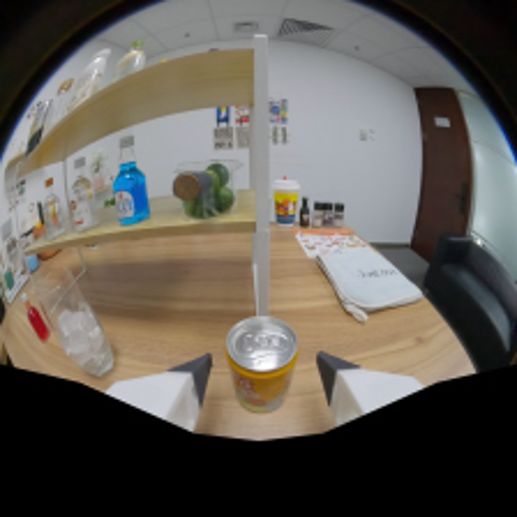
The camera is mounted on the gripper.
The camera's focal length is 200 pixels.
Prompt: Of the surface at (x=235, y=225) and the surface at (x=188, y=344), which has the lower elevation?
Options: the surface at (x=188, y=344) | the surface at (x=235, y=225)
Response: the surface at (x=188, y=344)

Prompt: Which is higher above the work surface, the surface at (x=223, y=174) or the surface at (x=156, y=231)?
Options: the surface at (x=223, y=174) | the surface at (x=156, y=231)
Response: the surface at (x=223, y=174)

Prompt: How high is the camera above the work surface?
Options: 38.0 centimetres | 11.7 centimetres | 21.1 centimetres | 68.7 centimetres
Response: 21.1 centimetres

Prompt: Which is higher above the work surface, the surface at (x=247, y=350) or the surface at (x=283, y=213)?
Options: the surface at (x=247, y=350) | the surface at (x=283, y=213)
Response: the surface at (x=247, y=350)

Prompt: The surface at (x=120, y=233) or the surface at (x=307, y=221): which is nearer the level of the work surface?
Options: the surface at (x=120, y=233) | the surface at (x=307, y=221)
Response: the surface at (x=307, y=221)

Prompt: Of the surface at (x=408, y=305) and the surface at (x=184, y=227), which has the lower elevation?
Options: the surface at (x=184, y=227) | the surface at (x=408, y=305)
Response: the surface at (x=408, y=305)

